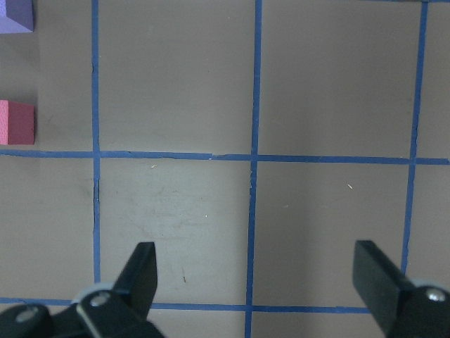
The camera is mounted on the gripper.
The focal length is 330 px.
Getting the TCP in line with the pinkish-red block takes 0.319 m left and 0.037 m up.
